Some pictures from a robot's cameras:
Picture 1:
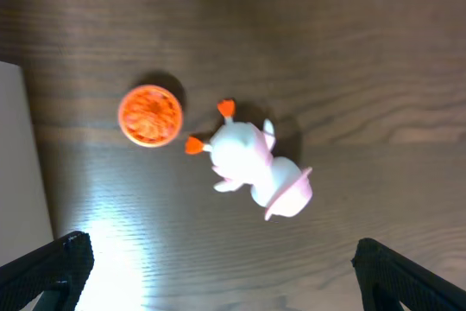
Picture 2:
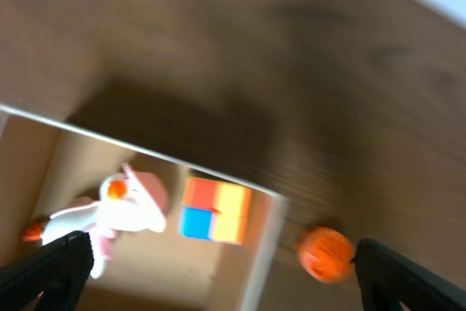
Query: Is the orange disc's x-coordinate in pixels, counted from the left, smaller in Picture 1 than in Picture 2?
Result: Yes.
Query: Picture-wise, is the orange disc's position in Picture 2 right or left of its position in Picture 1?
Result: Right.
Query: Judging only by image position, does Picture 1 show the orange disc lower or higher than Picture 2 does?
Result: Higher.
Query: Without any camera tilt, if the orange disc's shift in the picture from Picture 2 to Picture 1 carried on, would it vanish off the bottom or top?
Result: Top.
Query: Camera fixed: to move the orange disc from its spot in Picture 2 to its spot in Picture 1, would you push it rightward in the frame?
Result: No.
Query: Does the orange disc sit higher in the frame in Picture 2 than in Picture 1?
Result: No.
